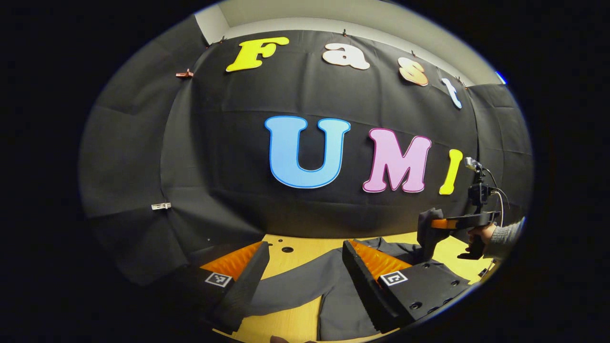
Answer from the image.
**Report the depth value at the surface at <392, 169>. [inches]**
23 inches or so.

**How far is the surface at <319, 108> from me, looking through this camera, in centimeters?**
54 centimeters from the camera.

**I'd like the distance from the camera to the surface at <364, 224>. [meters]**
The surface at <364, 224> sits about 0.67 meters away.

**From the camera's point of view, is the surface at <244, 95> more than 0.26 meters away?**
yes

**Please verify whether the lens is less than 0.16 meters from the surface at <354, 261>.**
yes

